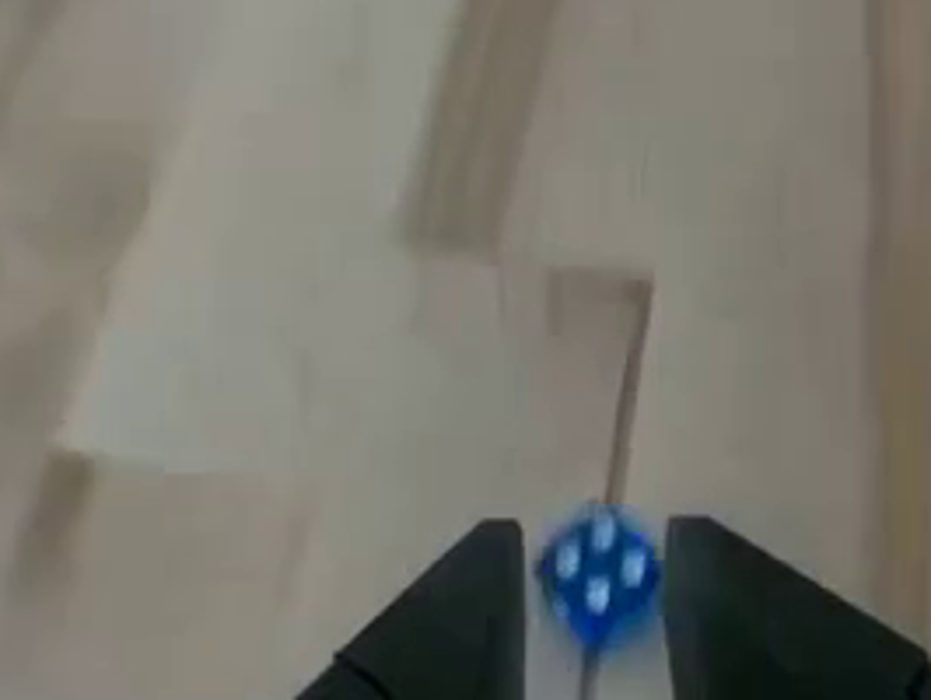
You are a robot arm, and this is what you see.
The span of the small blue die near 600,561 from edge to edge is 1.6 cm.
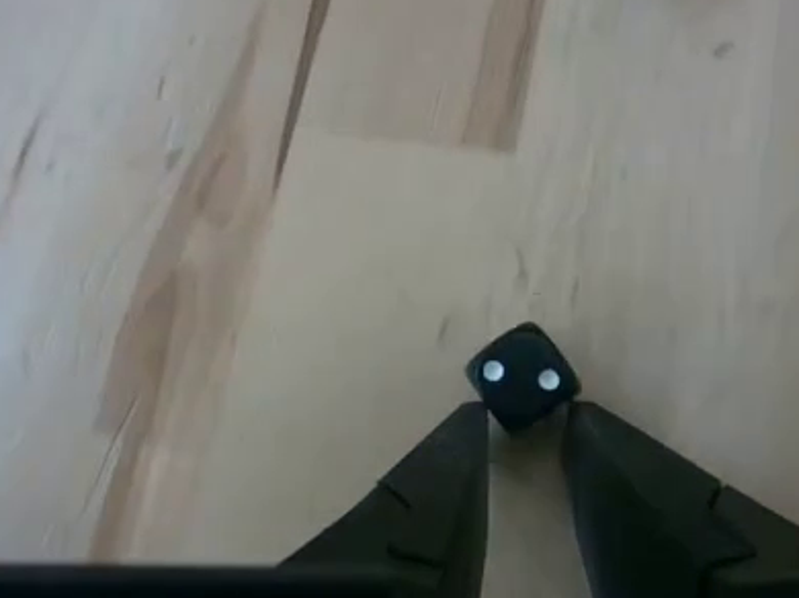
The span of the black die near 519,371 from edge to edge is 1.4 cm.
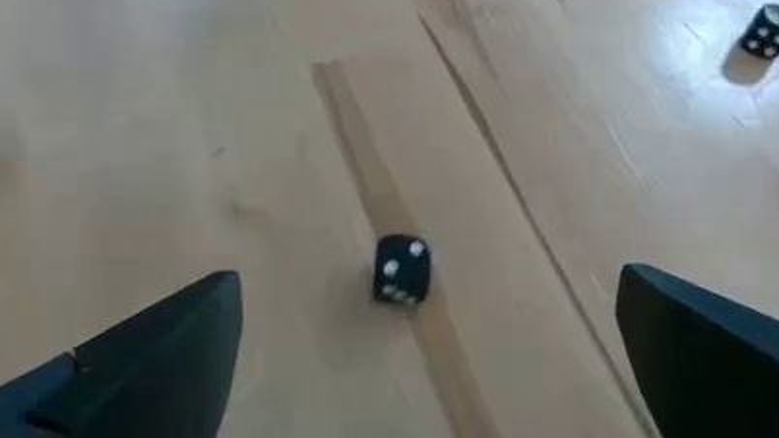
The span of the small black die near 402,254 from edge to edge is 1.3 cm.
